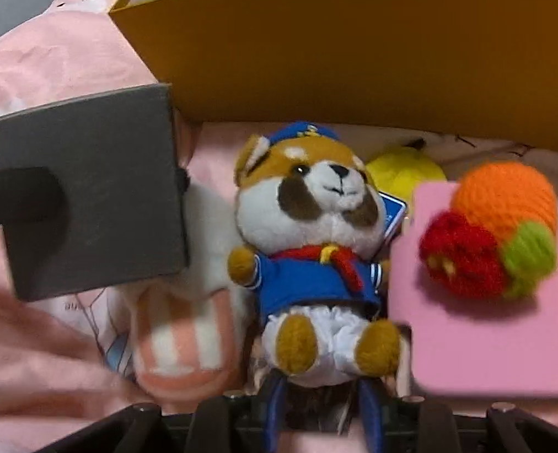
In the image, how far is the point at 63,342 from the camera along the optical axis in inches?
8.78

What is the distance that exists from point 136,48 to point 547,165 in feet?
0.907

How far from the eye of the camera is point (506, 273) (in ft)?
0.404

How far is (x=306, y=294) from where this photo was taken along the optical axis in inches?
5.77

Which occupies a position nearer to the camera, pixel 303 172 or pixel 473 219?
pixel 473 219

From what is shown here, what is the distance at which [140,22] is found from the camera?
0.225 m

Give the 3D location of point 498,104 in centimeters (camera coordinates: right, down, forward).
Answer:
(12.5, -7.6, 21.1)

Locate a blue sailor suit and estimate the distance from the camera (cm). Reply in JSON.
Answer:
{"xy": [320, 252], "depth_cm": 15.5}

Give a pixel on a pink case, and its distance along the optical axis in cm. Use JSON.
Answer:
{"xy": [496, 340], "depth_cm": 13.5}

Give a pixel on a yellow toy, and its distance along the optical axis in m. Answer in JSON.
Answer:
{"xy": [404, 172], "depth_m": 0.234}

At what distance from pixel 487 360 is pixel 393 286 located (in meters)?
0.048

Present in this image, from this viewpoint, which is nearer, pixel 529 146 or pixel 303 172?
pixel 303 172

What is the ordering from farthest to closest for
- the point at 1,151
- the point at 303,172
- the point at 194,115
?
the point at 194,115 > the point at 303,172 > the point at 1,151

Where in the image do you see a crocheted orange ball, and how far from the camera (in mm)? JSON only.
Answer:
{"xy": [496, 228], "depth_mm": 123}

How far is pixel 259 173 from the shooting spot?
173 mm

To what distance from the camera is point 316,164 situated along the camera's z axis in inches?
6.53

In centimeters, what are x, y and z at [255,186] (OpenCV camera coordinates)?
(-1.0, -1.7, 17.0)

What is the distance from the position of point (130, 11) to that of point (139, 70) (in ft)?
0.243

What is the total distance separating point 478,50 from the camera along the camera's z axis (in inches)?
7.23

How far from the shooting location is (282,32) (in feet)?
0.703

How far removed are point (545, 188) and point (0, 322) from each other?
28.5 centimetres
